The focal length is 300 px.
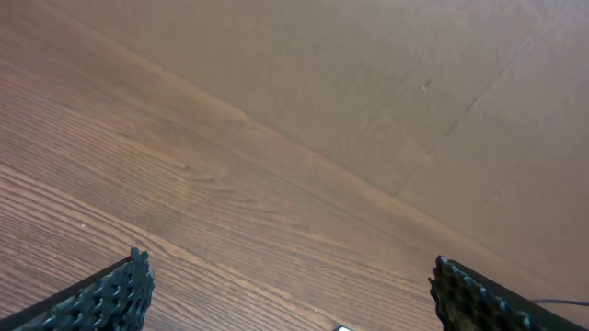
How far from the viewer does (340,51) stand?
21.88 inches

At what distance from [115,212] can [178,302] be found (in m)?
0.107

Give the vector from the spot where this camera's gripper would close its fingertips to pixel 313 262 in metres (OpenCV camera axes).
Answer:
(0.023, 0.084, 0.270)

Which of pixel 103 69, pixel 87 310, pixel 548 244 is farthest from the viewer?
pixel 548 244

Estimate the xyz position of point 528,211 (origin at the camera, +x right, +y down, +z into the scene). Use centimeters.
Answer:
(53.2, 10.5, 67.4)

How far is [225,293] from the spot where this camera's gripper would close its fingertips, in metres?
0.206

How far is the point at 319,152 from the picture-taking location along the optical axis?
25.35 inches

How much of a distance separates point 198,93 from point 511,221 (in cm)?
74.9

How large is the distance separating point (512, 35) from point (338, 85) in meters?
0.314

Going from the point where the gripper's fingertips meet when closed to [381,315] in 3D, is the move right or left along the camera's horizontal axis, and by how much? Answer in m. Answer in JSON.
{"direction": "right", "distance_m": 0.103}

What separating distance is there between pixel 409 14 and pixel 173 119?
0.438m

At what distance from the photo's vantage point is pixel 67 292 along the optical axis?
0.218ft

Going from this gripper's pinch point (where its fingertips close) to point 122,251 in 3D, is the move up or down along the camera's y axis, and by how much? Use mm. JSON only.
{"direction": "down", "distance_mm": 40}

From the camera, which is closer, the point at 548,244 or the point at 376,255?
the point at 376,255

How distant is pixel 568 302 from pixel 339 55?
30.05 inches

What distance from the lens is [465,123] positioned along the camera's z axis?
1.961ft

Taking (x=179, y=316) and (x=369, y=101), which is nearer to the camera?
(x=179, y=316)

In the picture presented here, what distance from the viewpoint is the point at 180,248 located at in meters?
0.287

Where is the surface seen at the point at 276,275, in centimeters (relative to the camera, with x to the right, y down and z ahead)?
(-2.0, 11.8, 32.1)

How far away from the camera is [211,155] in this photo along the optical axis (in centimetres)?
43.4

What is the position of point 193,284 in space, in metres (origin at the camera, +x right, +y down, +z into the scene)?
(-0.090, 0.106, 0.265)

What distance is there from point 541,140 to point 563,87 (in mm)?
105

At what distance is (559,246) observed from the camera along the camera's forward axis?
0.709m

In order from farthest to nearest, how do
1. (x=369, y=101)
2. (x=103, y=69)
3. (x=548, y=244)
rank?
1. (x=548, y=244)
2. (x=369, y=101)
3. (x=103, y=69)

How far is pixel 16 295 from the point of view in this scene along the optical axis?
19.6 cm

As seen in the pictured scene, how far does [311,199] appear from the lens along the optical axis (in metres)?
0.480
